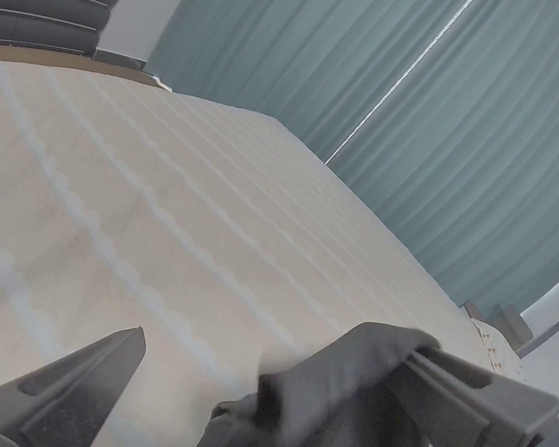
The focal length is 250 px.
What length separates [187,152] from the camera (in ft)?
1.17

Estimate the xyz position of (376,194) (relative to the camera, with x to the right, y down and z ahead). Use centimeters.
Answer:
(56.7, -16.4, 139.2)

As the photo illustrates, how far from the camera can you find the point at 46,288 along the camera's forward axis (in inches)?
4.54

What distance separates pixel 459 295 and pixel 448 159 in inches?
34.27

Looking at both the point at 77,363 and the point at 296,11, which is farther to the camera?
the point at 296,11

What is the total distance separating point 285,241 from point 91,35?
196.9cm

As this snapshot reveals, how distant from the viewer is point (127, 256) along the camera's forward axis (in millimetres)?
178

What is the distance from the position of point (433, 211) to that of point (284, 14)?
1.48m

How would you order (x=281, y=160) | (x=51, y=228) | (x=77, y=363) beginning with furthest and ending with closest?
(x=281, y=160) → (x=51, y=228) → (x=77, y=363)

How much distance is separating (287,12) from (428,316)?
1697mm

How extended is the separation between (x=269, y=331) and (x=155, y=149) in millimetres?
273

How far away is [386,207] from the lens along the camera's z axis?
1392mm

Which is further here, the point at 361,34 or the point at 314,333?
the point at 361,34

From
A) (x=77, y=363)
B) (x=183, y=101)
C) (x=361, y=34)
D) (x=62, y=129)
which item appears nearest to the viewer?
(x=77, y=363)

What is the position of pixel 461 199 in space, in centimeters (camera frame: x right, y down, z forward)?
(104.0, -12.6, 123.3)

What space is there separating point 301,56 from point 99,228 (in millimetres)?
1515

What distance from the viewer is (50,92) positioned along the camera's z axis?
0.22 metres

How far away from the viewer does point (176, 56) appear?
1.52 m

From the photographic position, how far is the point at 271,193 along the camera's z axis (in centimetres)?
46.0

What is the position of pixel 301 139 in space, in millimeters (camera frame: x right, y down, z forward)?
(140, -507, 1439)

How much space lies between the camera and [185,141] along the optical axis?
379 millimetres

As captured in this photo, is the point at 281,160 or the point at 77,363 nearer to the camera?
the point at 77,363

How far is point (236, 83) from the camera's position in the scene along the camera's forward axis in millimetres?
1459
